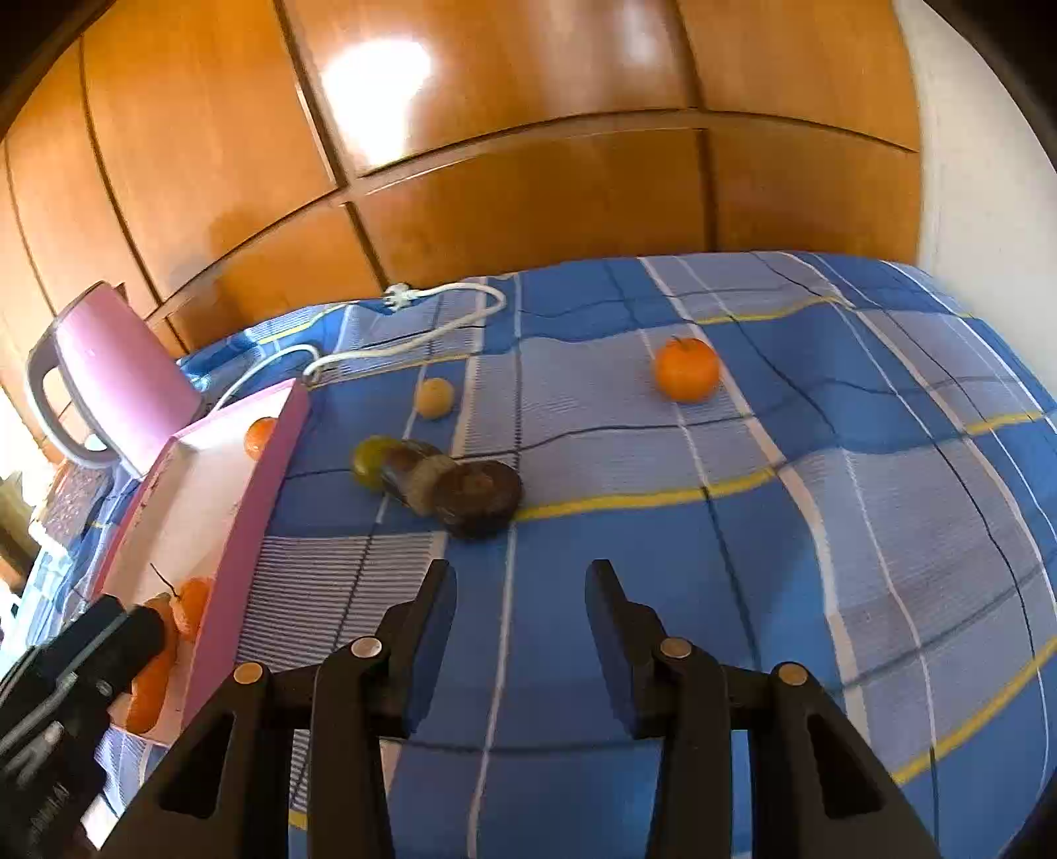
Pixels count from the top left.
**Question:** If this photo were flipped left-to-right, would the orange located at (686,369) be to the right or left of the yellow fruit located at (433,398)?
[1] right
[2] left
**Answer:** 2

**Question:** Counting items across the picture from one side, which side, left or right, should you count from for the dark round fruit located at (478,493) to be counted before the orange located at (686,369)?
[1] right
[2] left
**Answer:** 2

